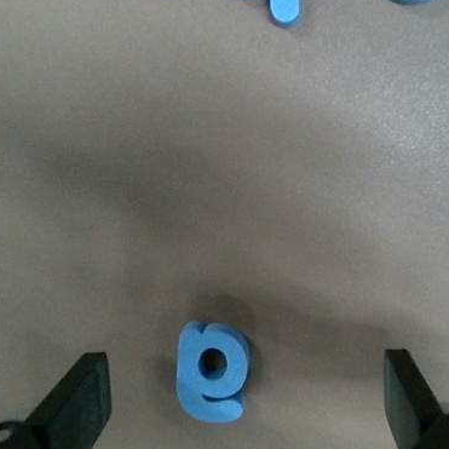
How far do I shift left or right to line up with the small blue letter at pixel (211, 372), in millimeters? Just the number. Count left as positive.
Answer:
12
